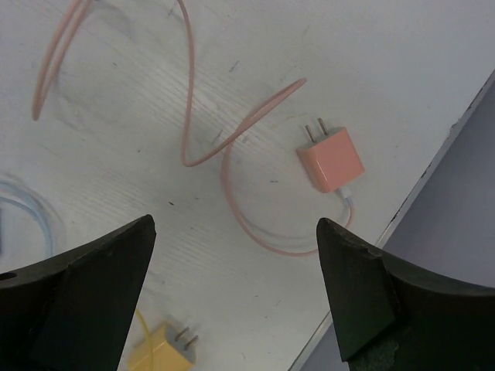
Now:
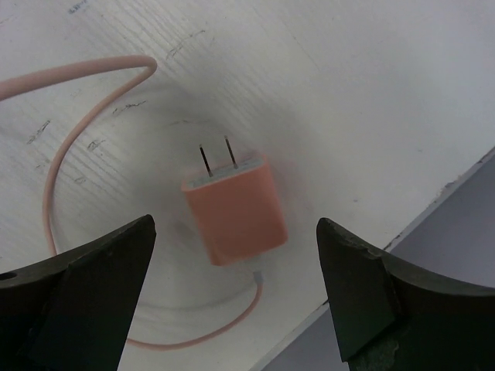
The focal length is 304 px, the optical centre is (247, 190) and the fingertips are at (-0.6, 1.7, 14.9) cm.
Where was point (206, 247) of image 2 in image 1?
[317, 183]
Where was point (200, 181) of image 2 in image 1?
[307, 146]
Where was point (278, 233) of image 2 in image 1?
[358, 168]
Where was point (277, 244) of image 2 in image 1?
[359, 174]
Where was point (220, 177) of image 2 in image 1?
[319, 141]
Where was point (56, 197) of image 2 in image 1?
[228, 174]
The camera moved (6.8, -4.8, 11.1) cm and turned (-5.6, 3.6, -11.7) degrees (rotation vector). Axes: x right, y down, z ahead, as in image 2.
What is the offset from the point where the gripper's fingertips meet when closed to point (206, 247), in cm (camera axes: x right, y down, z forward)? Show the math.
In image 1: (317, 183)
Lens distortion: small
Without the rotation = (317, 183) rotated by (5.6, -3.6, 11.7) degrees = (301, 166)
Disparity in x = 301 - 206 = 95 px
Pixels from centre = 301 - 247 = 54 px
Depth = (focal length · move right - pixels from centre · move ahead) / disparity = (304 · 6.8 - 54 · 11.1) / 95 = (2067.2 - 599.4) / 95 = 1467.8 / 95 = 15.5 cm
Right of the camera = (x - centre x) · depth / focal length = (206 - 247) · 15.5 / 304 = -2.1 cm
Down from the camera = (y - centre y) · depth / focal length = (247 - 190) · 15.5 / 304 = 2.9 cm
Offset = (right, down, depth) - fingertips = (-2.1, 2.9, 15.5) - (-0.6, 1.7, 14.9) = (-1.5, 1.2, 0.6) cm
Between the fingers? maybe
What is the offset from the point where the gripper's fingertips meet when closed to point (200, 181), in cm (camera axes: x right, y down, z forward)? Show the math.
In image 1: (307, 146)
Lens distortion: small
Without the rotation = (307, 146) rotated by (5.6, -3.6, 11.7) degrees = (299, 127)
Disparity in x = 299 - 200 = 99 px
Pixels from centre = 299 - 247 = 52 px
Depth = (focal length · move right - pixels from centre · move ahead) / disparity = (304 · 6.8 - 52 · 11.1) / 99 = (2067.2 - 577.2) / 99 = 1490 / 99 = 15.1 cm
Right of the camera = (x - centre x) · depth / focal length = (200 - 247) · 15.1 / 304 = -2.3 cm
Down from the camera = (y - centre y) · depth / focal length = (181 - 190) · 15.1 / 304 = -0.4 cm
Offset = (right, down, depth) - fingertips = (-2.3, -0.4, 15.1) - (-0.6, 1.7, 14.9) = (-1.7, -2.1, 0.2) cm
Between the fingers? no
